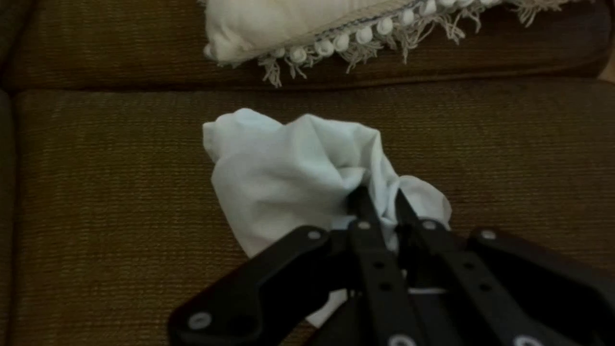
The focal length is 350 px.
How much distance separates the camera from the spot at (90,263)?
I'd say 10.7 in.
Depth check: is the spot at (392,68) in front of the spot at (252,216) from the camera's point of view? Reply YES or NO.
NO
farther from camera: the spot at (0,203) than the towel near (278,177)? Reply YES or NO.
YES
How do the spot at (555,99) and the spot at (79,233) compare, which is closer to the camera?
The spot at (79,233), by the look of it.
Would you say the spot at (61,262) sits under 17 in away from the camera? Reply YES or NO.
YES
